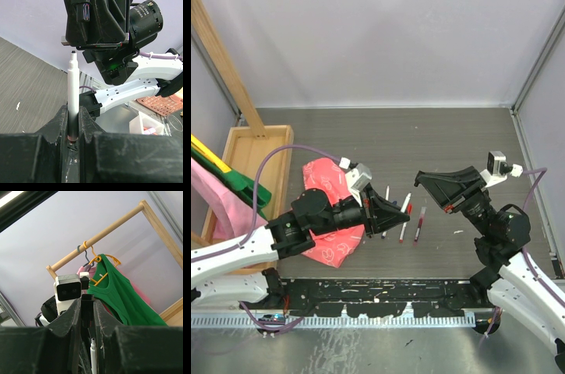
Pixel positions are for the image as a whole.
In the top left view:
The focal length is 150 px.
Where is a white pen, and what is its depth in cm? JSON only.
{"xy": [73, 87], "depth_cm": 11.7}
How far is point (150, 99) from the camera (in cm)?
79.7
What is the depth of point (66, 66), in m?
0.764
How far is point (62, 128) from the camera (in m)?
0.093
